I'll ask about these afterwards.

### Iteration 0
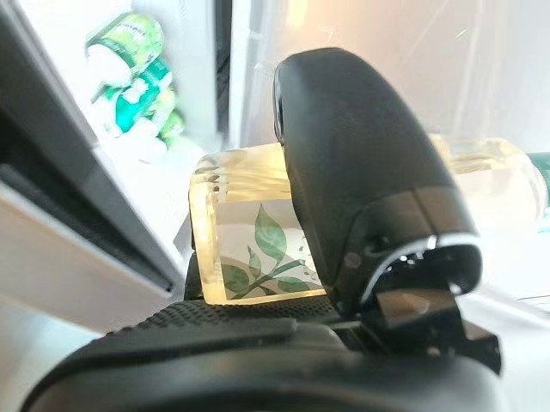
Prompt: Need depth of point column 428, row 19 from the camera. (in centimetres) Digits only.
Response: 34.3

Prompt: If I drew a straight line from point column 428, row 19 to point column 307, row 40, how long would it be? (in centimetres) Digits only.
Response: 17.1

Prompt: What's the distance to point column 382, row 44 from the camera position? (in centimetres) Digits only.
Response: 38.7


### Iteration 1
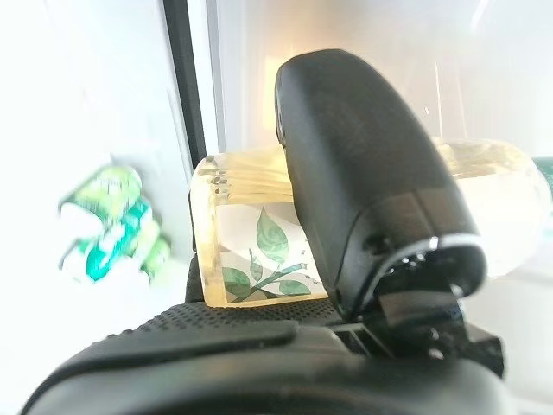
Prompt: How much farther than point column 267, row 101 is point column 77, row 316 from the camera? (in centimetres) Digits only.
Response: 16.3

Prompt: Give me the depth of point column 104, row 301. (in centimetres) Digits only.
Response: 57.4

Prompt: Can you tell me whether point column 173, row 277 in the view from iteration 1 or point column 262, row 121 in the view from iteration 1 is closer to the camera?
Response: point column 262, row 121 in the view from iteration 1

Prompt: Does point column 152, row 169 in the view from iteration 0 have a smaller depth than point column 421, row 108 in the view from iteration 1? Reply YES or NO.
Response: NO

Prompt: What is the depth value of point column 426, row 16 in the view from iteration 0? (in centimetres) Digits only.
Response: 34.1

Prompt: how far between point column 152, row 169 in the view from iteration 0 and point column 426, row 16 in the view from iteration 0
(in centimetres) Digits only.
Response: 63.1

